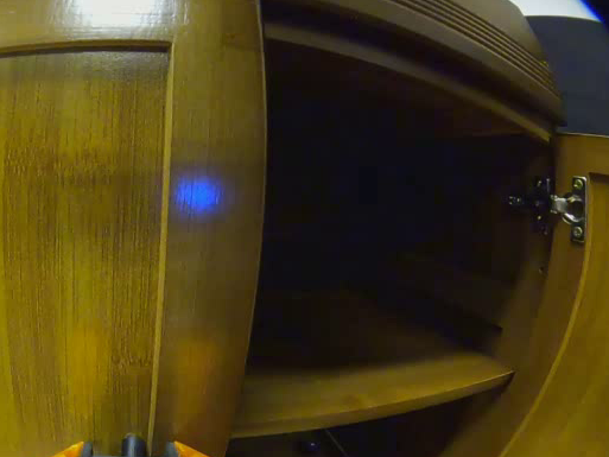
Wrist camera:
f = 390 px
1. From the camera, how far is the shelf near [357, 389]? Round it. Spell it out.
nine inches
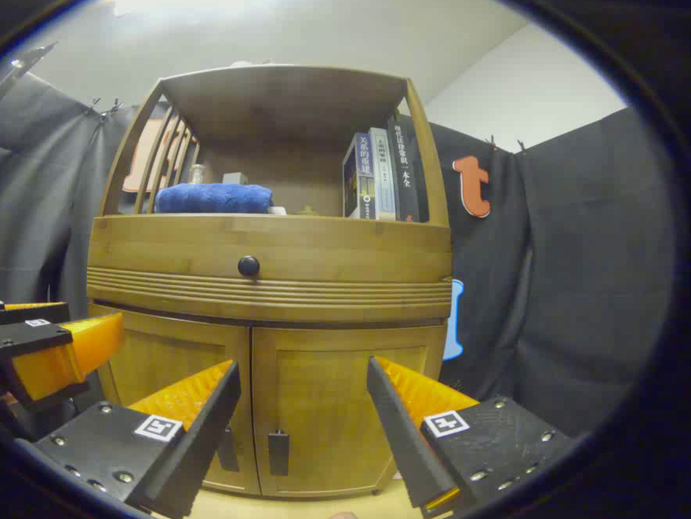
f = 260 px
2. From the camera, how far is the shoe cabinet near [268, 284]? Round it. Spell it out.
eleven inches
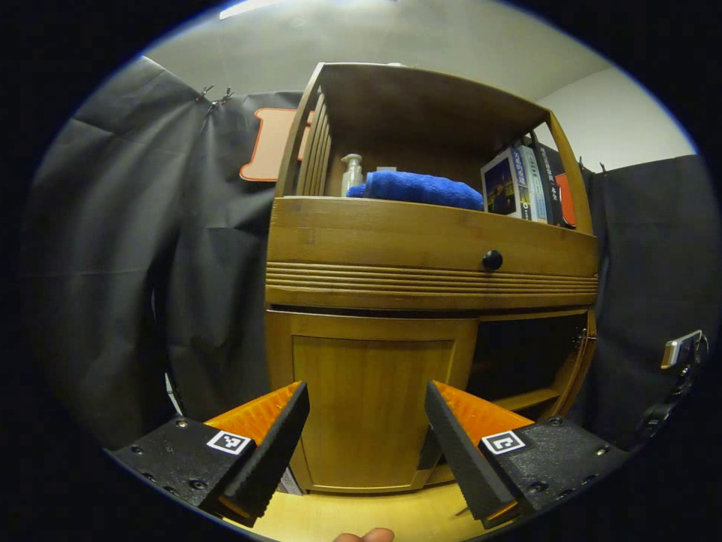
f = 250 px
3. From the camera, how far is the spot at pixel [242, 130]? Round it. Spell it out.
twenty-four inches
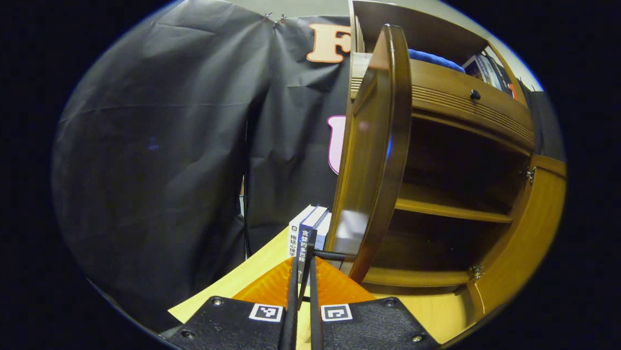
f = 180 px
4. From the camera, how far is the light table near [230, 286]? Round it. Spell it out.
sixteen inches
